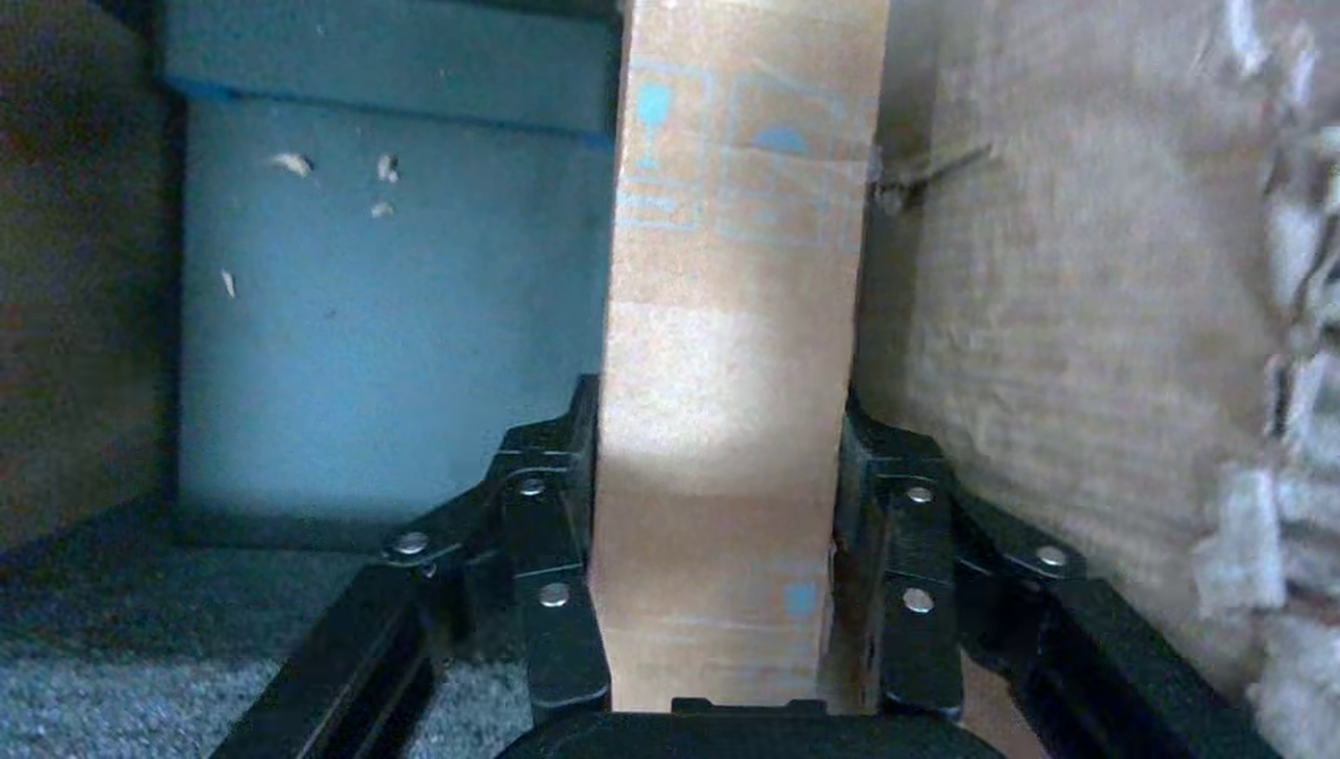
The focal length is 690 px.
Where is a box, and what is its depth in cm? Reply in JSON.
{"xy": [730, 397], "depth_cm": 13.9}
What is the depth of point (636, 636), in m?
0.139
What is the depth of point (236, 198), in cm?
26.2
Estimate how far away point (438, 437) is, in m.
0.284
